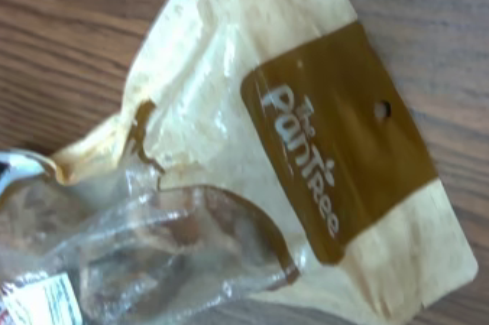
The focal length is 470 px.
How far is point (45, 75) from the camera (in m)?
0.209
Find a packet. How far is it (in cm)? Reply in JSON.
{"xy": [251, 189], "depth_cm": 16.1}
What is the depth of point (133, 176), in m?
0.181
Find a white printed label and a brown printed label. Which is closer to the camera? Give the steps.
White printed label: at (41, 302), depth ≈ 19.4 cm
Brown printed label: at (340, 139), depth ≈ 16.0 cm
Comparison: 16.0 < 19.4
Answer: brown printed label
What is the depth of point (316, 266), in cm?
15.7
